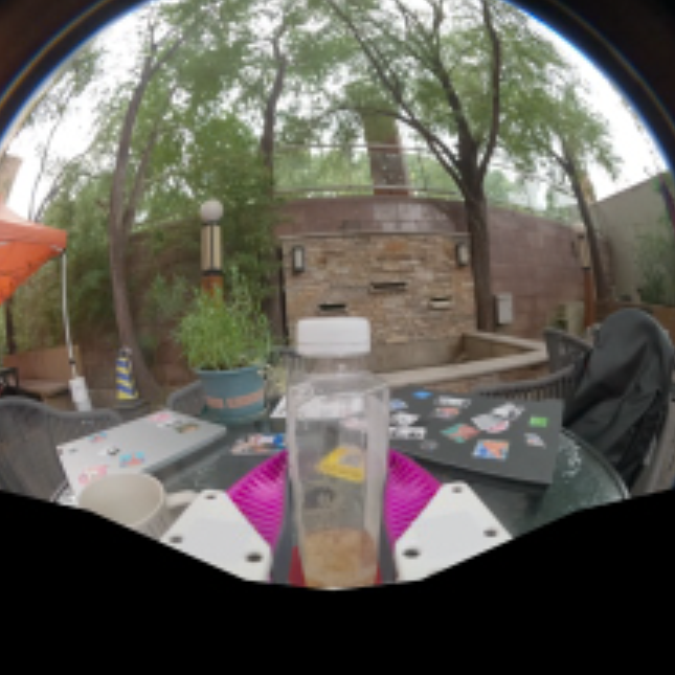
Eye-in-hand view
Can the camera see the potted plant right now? Yes.
